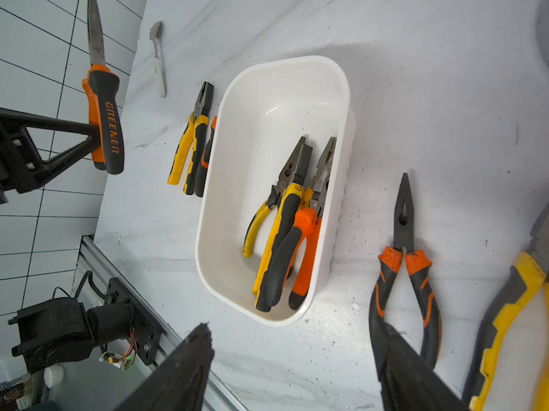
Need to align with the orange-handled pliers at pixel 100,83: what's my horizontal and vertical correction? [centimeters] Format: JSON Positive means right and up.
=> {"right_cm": -18.5, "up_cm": 8.7}
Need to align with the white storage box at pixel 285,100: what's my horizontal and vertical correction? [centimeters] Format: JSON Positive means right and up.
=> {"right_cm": -1.2, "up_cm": 6.9}
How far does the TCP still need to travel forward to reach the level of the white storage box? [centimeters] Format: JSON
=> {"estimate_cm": 25.6}
